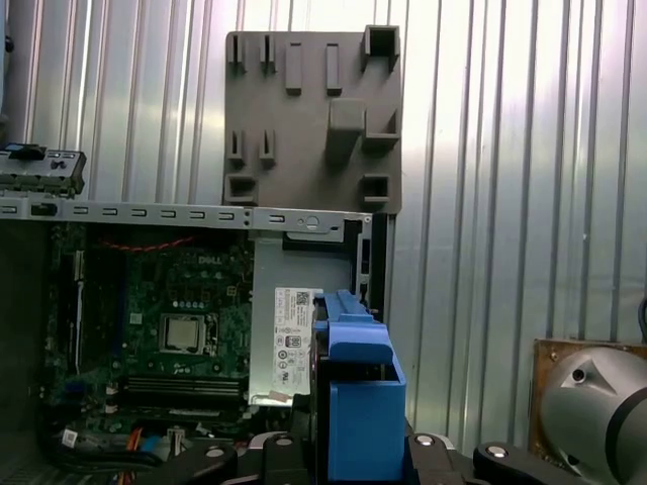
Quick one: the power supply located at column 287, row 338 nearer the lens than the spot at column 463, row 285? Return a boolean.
True

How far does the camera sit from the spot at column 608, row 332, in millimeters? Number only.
478

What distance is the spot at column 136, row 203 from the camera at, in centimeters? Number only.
29.7

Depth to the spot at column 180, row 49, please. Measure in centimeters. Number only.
47.4

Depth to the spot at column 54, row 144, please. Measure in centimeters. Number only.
46.8

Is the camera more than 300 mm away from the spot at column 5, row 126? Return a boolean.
True

